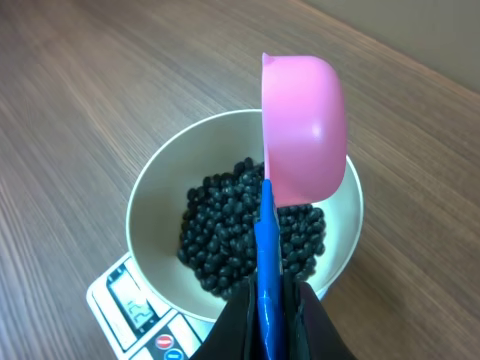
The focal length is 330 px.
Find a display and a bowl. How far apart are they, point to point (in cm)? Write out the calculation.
Display: pixel (134, 305), depth ≈ 28.0 cm
Bowl: pixel (203, 151), depth ≈ 28.6 cm
Difference in the image plane ≈ 14.7 cm
Depth difference = 28.6 - 28.0 = 0.6 cm
Straight-line distance = √(difference in the image plane² + depth difference²) = √(14.7² + 0.6²) = 14.7 cm
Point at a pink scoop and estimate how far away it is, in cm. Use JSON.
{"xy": [303, 101], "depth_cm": 12.7}
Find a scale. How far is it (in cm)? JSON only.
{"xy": [150, 331], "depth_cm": 26.7}
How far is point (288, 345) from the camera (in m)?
0.08
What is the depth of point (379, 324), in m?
0.27
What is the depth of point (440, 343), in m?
0.26
